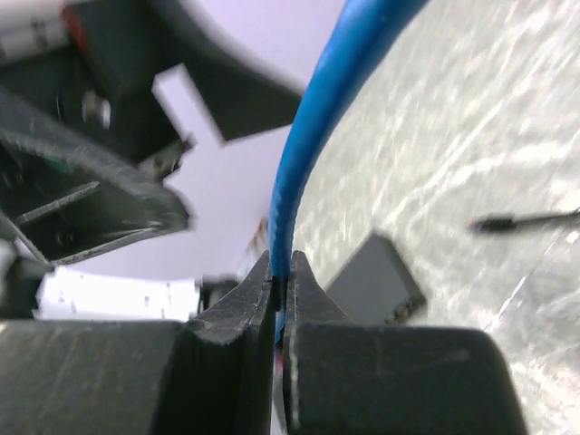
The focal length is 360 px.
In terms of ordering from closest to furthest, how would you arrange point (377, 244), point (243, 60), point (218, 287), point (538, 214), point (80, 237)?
point (80, 237)
point (243, 60)
point (538, 214)
point (377, 244)
point (218, 287)

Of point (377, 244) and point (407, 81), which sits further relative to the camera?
point (407, 81)

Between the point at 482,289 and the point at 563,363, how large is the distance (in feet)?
0.254

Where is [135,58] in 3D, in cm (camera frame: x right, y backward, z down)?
(-8.6, -18.9, -8.4)

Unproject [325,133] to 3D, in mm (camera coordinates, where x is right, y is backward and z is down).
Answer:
(5, -66, -15)

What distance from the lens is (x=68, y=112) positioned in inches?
6.72

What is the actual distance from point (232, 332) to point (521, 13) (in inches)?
17.31

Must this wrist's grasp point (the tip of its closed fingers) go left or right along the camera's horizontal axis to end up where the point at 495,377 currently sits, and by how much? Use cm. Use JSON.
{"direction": "right", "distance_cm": 2.3}

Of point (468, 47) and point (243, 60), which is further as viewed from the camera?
point (468, 47)

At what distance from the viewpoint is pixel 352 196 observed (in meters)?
0.523

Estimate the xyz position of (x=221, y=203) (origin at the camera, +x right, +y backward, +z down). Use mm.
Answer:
(-160, -758, -26)

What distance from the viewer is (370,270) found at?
39.7cm

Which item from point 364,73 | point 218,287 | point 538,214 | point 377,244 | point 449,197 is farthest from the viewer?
point 218,287

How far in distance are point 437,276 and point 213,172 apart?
1.663ft

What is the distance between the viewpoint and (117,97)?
0.186 meters

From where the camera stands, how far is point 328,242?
54.0cm

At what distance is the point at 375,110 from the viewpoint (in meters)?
0.542

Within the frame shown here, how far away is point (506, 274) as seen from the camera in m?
0.287

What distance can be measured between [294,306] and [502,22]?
0.428 meters

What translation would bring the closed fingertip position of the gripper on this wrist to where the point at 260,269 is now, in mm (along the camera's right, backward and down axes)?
(-7, 32, -1)

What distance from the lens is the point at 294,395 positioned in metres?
0.031

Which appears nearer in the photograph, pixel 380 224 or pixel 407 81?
pixel 380 224

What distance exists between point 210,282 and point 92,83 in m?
0.342

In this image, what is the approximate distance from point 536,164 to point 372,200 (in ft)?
0.691

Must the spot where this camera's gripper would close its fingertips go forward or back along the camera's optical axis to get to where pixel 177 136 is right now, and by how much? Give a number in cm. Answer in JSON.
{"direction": "forward", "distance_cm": 7.0}

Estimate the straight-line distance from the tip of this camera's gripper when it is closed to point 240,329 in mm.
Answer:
80

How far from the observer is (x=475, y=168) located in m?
0.347
